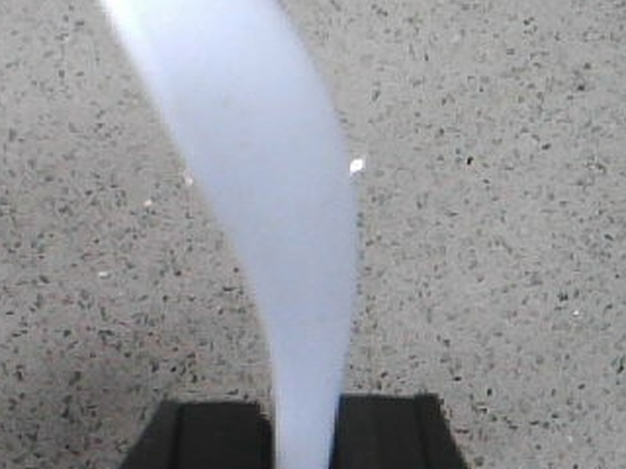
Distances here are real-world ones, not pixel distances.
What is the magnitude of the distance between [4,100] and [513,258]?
0.550 ft

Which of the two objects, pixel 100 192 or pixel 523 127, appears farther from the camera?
pixel 523 127

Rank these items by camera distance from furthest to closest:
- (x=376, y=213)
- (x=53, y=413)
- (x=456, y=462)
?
(x=376, y=213) > (x=53, y=413) > (x=456, y=462)

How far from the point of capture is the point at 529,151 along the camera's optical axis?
1.053ft

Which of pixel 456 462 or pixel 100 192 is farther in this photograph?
pixel 100 192

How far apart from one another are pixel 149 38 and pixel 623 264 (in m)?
0.251

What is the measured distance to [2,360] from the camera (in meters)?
0.279

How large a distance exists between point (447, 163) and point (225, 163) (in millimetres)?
225

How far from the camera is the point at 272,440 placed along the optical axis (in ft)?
0.340

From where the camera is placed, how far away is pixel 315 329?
4.05 inches

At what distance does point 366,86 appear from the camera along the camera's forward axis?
0.319m

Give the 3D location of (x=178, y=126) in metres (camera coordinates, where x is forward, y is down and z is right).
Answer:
(0.095, -0.011, -0.013)

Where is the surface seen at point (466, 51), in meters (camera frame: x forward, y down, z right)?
(0.328, -0.062, 0.052)

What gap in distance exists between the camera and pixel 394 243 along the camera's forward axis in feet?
1.005

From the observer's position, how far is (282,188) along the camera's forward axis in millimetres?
100

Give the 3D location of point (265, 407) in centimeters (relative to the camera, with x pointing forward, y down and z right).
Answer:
(27.3, 4.9, -1.4)

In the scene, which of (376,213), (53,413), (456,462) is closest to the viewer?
(456,462)

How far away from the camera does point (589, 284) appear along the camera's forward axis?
312 mm

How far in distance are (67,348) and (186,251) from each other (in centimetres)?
4.5

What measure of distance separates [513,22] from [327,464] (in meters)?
0.260

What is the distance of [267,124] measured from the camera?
100 mm
